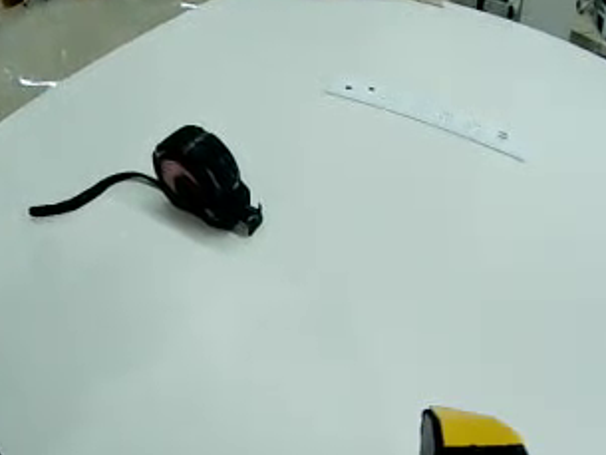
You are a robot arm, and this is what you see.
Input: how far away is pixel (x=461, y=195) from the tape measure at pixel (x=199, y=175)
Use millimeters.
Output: About 280 mm apart.
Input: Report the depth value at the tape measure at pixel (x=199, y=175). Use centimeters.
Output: That's 35.4 cm.
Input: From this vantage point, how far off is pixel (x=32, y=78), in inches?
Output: That's 89.7 in.
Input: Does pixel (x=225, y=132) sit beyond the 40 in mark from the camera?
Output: nope
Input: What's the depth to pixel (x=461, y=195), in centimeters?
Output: Approximately 44.1 cm.
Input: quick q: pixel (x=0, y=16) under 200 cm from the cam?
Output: nope
